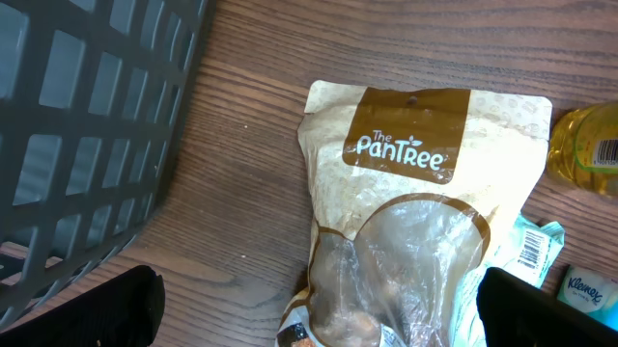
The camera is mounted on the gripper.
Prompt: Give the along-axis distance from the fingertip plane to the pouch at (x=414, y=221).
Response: I'd say 88 millimeters.

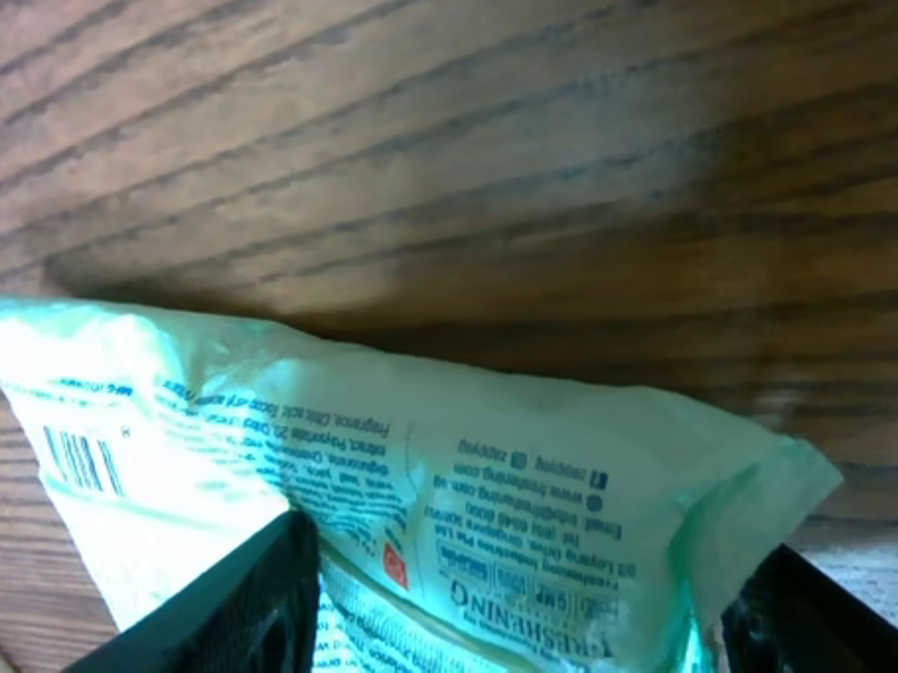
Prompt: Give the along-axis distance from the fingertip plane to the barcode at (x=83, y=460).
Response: I'd say 22 millimeters.

